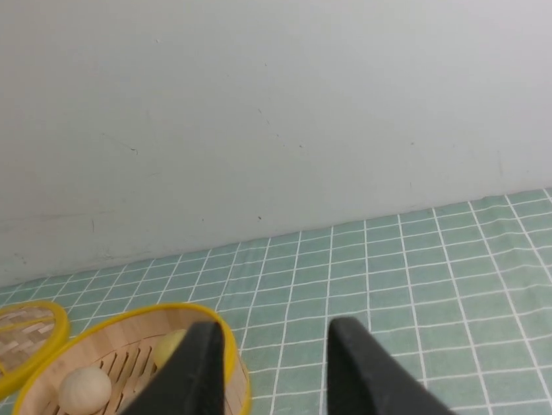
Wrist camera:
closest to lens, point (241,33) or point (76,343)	point (76,343)
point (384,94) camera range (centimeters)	77.7
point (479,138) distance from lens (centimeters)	79.4
